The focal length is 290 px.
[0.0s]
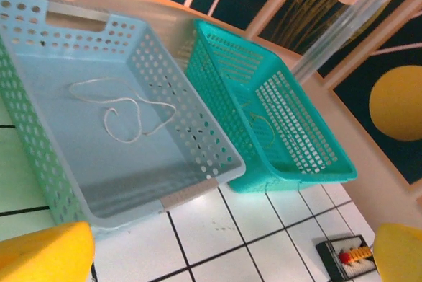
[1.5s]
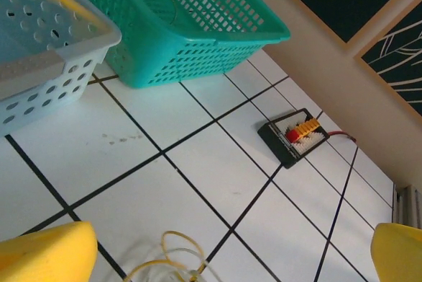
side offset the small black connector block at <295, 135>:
right by 0.091 meters
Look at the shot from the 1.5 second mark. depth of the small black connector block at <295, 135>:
0.402 meters
